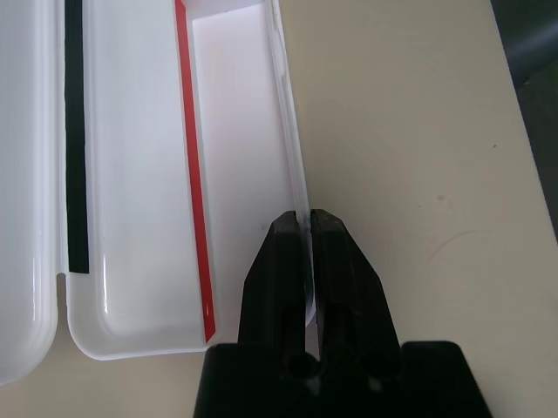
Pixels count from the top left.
Of pixel (351, 147) and pixel (255, 351), the one sitting further away is pixel (351, 147).
In this image, the depth of pixel (370, 165) is roughly 5.0 inches.
The z-distance from the camera to pixel (245, 120) is 5.2 inches.
In this image, the depth of pixel (138, 70) is roughly 5.6 inches.
A straight line from pixel (370, 165) to pixel (451, 198) would be 1.2 inches long.
